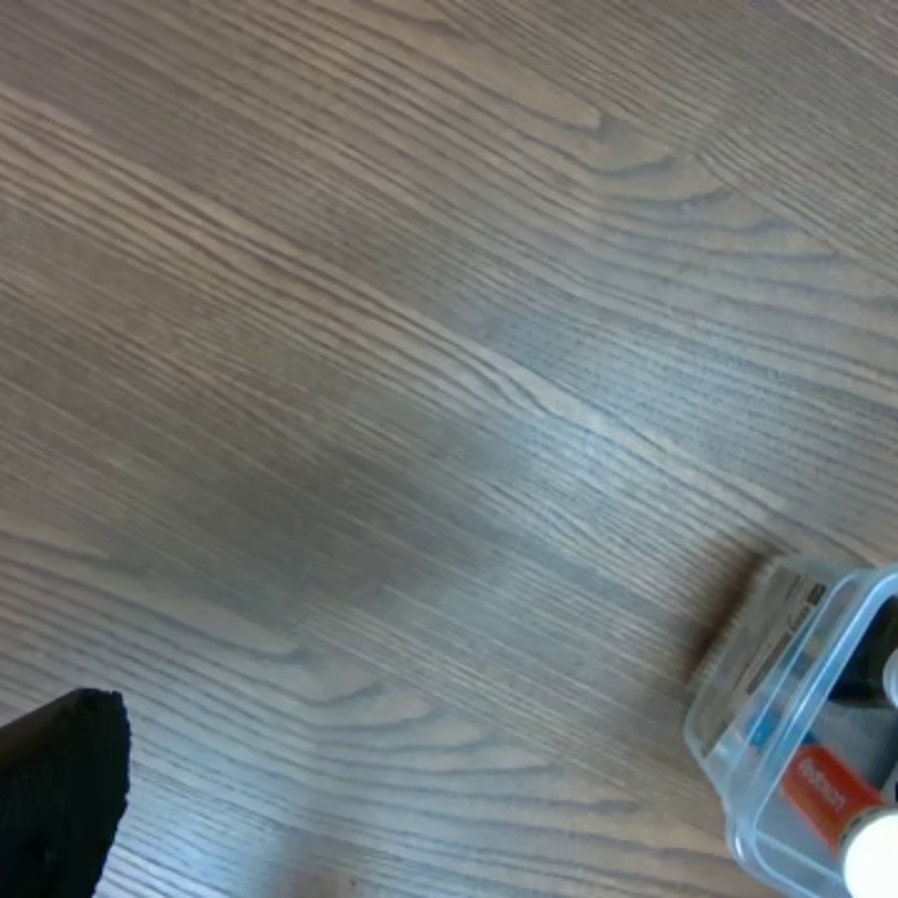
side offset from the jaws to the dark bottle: right: 15 centimeters
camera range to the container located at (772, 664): 34 centimeters
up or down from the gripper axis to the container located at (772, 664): down
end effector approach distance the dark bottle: 19 centimeters
